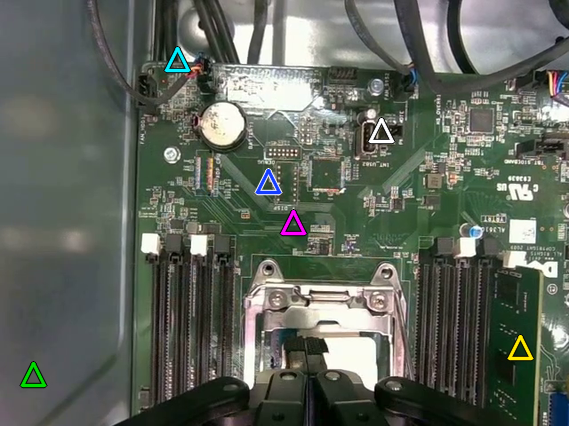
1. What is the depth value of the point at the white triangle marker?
Roughly 6.4 inches from the viewpoint.
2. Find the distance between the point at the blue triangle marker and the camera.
About 6.5 inches from the camera.
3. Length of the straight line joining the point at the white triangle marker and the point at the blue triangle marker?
About 2.3 inches.
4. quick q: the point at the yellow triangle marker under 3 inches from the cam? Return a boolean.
false
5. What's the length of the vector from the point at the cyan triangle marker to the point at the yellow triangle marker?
Close to 8.2 inches.
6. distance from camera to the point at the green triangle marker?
It's 4.0 inches away.
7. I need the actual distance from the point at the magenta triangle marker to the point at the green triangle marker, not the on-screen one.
4.3 inches or so.
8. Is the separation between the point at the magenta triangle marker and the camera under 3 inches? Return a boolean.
false
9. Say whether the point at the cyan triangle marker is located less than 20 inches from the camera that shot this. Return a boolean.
true
